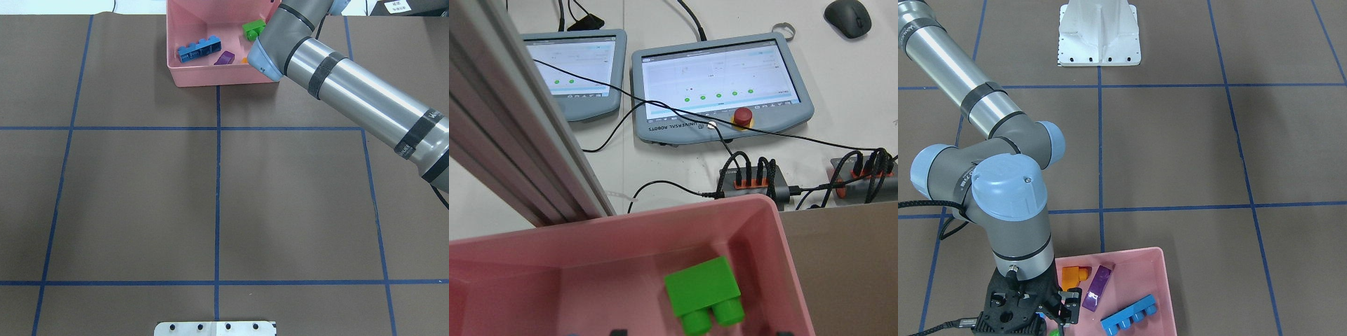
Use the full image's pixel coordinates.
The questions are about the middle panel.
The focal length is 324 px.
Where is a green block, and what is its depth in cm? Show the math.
Location: (705, 297)
Opposite edges: (672, 309), (738, 286)
Size in pixels = sqrt((738 - 672)^2 + (309 - 286)^2) = 70 px
True size: about 6.4 cm
Distance = focal length * true size / size in pixels = 324 * 6.4 / 70 = 29.6 cm
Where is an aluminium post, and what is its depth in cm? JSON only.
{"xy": [520, 134], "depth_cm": 17.5}
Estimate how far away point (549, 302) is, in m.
0.334
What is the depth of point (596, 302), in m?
0.333
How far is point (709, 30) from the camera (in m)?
0.706
